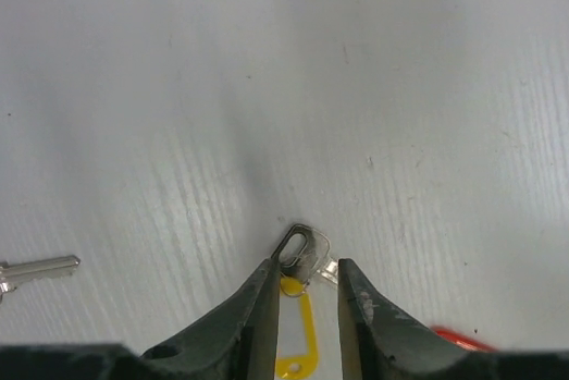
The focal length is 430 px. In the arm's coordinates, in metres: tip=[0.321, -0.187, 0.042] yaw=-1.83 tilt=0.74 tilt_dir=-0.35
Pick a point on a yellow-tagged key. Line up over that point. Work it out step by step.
Yellow-tagged key: at (296, 368)
Where the gripper would land: (301, 248)
Offset right in the picture ≈ -0.003 m
Offset up in the picture ≈ -0.055 m
Picture right, in the arm's axes = (cos(yaw), sin(yaw)) = (cos(-1.83), sin(-1.83)) = (-0.256, -0.967)
Picture up, in the arm's axes = (-sin(yaw), cos(yaw)) = (0.967, -0.256)
Move = offset right · picture right + offset up · picture up = -0.003 · (-0.256, -0.967) + (-0.055) · (0.967, -0.256) = (-0.052, 0.017) m
Target = tip + move = (0.321, -0.187) + (-0.052, 0.017) = (0.269, -0.170) m
Distance to move = √((-0.052)² + 0.017²) = 0.055 m
Lined up before moving (within 0.02 m)? 0.055 ≥ 0.02, so no
